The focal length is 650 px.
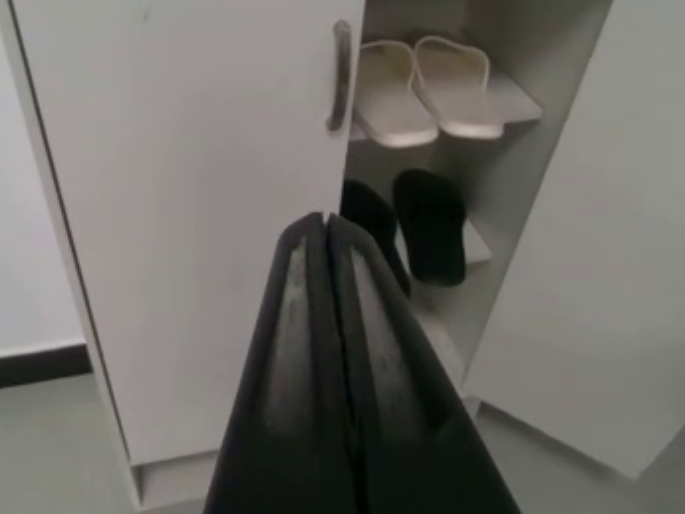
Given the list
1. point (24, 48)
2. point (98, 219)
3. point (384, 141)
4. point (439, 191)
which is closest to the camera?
point (24, 48)

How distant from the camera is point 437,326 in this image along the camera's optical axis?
1.120 metres

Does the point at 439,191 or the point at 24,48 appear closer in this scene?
the point at 24,48

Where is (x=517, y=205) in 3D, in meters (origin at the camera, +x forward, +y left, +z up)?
(0.864, -0.220, 0.066)

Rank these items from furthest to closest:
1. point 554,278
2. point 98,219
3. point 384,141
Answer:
point 554,278 → point 384,141 → point 98,219

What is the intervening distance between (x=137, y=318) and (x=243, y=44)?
1.066 feet

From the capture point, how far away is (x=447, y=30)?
937mm

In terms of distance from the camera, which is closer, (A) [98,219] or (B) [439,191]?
(A) [98,219]

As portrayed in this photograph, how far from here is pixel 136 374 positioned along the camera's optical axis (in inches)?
29.58

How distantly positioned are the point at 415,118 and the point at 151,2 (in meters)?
0.339

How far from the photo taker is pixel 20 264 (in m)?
0.971

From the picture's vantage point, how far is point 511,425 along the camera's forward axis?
123.0 centimetres

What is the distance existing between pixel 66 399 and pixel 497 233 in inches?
31.09

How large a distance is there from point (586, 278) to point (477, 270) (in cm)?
18.0

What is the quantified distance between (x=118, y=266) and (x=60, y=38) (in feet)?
0.790

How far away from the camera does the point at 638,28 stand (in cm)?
64.0

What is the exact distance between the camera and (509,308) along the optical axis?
35.63 inches

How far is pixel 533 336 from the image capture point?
0.921m

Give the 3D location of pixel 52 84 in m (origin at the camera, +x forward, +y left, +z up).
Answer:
(0.476, 0.221, 0.132)

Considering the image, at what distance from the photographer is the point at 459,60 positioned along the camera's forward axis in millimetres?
791

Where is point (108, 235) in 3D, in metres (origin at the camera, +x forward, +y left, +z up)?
(0.595, 0.221, 0.021)

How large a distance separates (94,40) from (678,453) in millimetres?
1219
